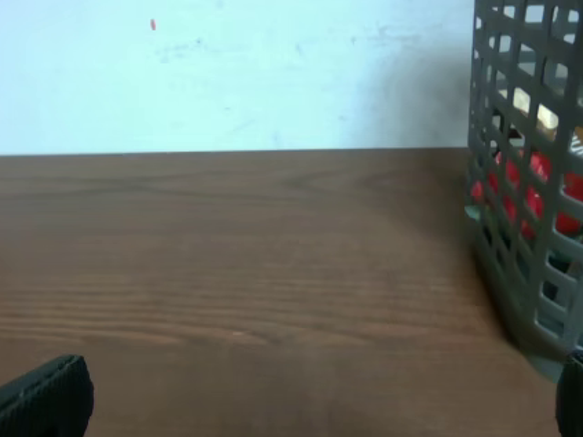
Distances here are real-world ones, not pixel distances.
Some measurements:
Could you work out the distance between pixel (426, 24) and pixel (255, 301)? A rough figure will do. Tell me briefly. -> Best guess: 40 centimeters.
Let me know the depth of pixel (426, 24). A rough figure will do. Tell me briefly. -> Looks like 54 centimeters.
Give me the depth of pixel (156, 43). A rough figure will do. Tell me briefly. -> Close to 57 centimeters.
